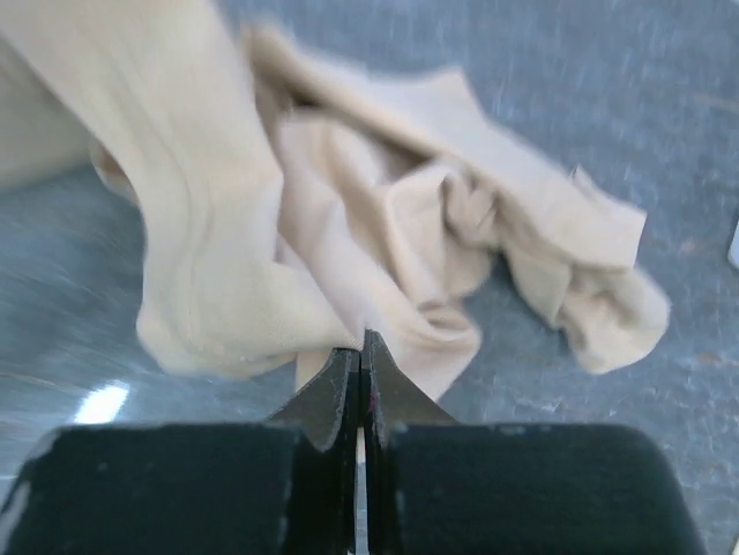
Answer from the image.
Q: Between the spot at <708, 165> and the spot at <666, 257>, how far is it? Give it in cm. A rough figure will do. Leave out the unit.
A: 12
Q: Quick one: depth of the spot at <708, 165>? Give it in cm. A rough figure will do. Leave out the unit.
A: 43
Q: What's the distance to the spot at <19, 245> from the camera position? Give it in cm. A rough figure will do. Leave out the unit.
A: 27
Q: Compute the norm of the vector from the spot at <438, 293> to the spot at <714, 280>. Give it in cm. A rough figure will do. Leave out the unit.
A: 31
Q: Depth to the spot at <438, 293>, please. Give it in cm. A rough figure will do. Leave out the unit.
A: 25
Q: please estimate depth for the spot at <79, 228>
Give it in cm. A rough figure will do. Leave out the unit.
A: 28
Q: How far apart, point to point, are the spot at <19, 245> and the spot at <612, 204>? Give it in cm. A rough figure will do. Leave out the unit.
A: 44
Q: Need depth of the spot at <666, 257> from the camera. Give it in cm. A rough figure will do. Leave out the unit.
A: 39
